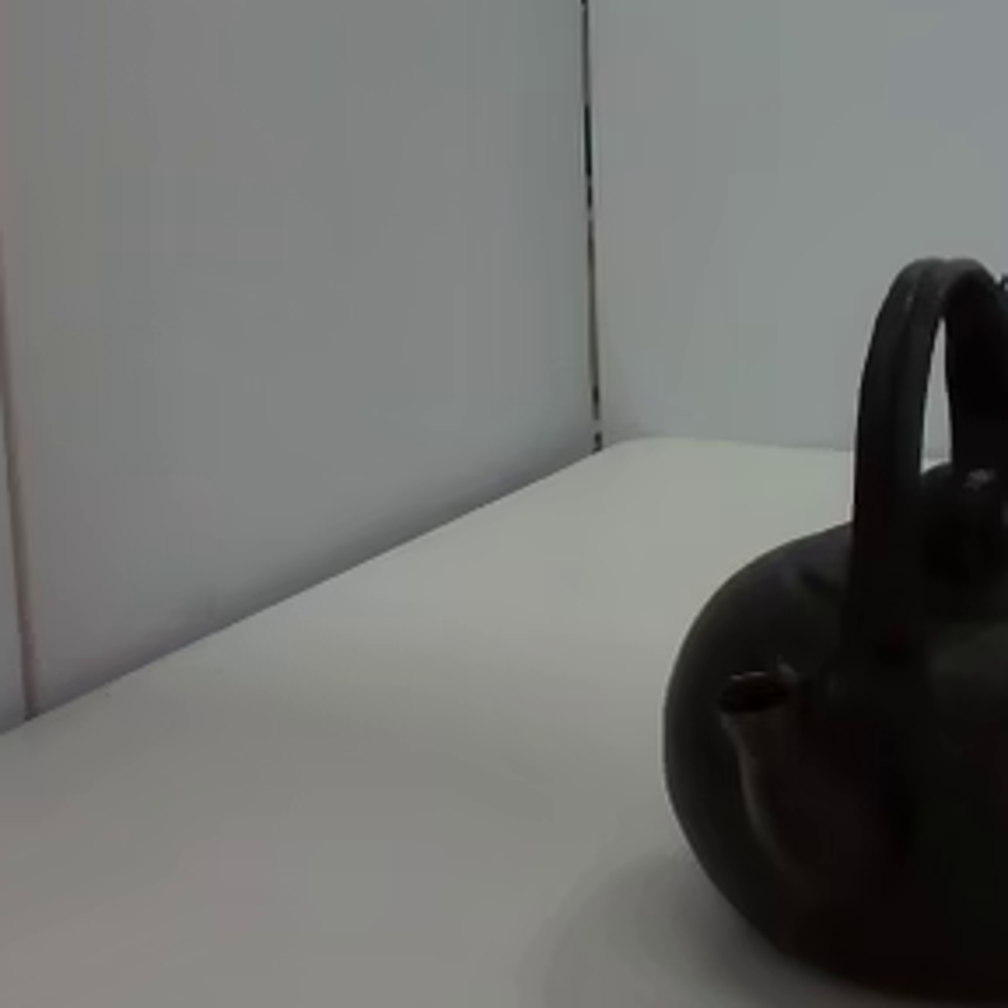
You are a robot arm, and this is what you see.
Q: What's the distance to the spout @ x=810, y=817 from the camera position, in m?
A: Approximately 0.428 m
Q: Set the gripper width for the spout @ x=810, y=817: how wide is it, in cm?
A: Approximately 2.0 cm
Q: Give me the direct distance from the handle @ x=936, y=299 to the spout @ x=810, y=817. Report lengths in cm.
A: Approximately 11.6 cm
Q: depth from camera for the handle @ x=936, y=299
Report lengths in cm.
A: Approximately 46.5 cm
